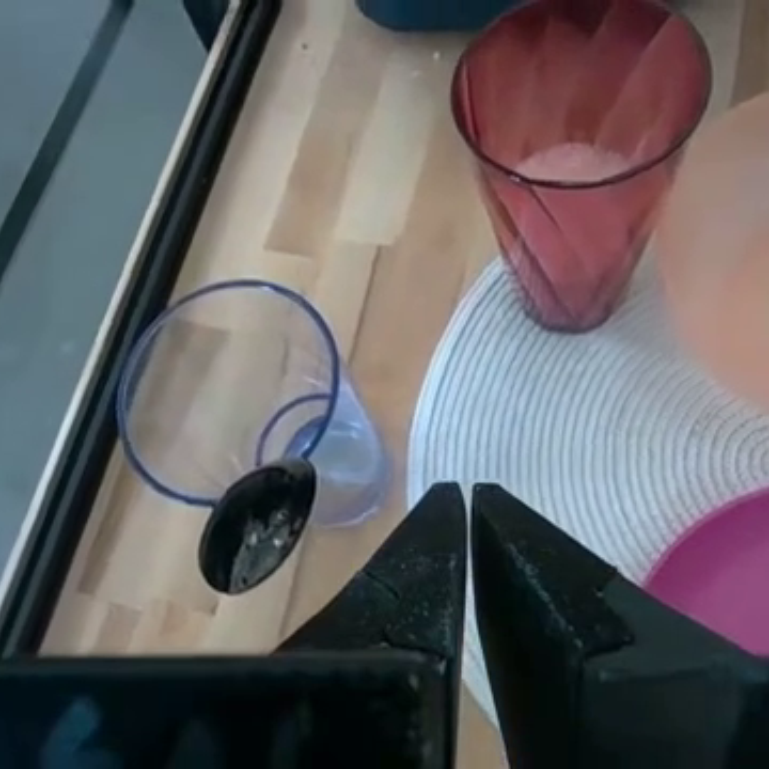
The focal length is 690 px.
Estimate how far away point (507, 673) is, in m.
0.08
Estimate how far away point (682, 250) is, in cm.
35.6
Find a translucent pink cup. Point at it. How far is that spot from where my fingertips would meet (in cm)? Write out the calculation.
Where the fingertips would meet: pixel (467, 512), depth ≈ 11.0 cm
Translucent pink cup: pixel (579, 92), depth ≈ 29.6 cm
Ahead = object depth − fingertip depth = 29.6 − 11.0 = 18.6 cm
Right of the fingertips ≈ 6.6 cm
Down from the fingertips ≈ -14.7 cm
Distance = √(ahead² + right² + down²) = √(18.6² + 6.6² + (-14.7)²) = 24.6 cm
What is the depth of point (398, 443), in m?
0.39
